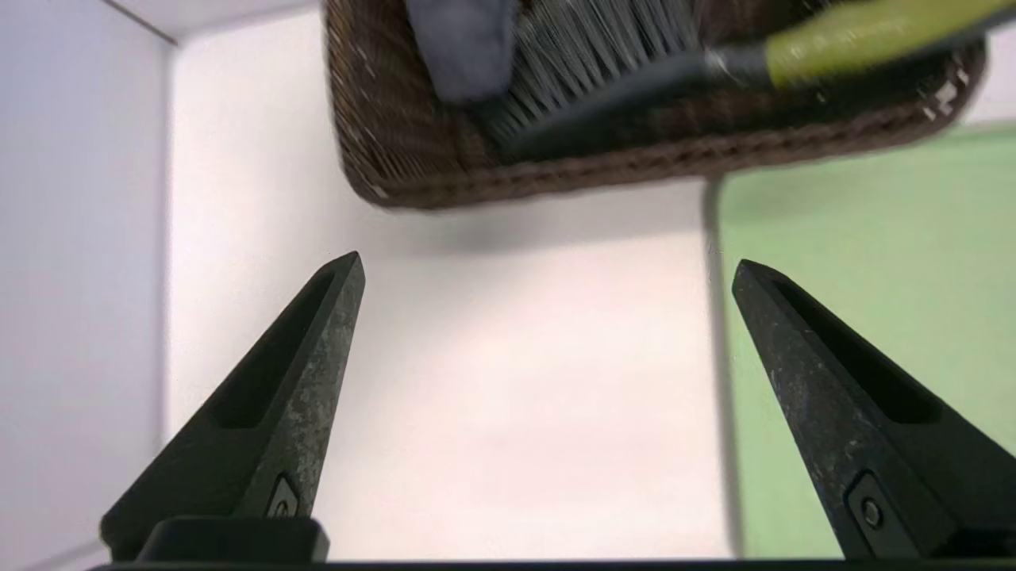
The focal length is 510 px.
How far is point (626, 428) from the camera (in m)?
0.325
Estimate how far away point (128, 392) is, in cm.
38.7
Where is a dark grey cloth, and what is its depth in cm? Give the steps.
Position in the image: (463, 28)
Edge pixels: (421, 51), (513, 51)
Span in the image = 513 - 421 = 92 px
True span: about 5.5 cm
Distance from the camera = focal length * true span / span in the image = 510 * 5.5 / 92 = 30.5 cm
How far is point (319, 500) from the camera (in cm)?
37.3
